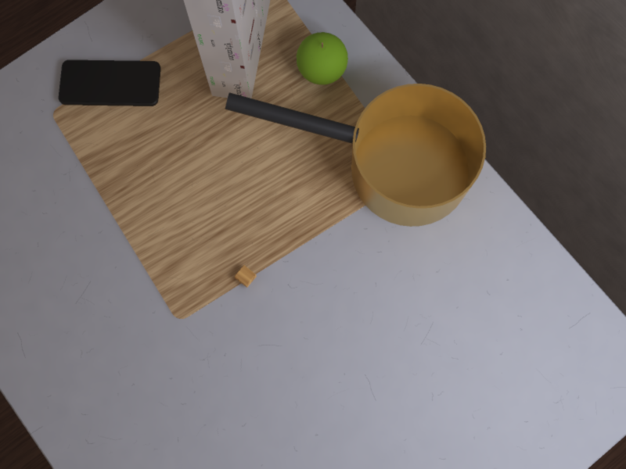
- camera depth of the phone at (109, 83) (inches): 44.1
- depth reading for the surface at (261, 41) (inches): 44.8
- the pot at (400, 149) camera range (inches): 43.2
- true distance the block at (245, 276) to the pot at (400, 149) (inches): 11.0
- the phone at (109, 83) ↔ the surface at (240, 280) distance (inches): 13.6
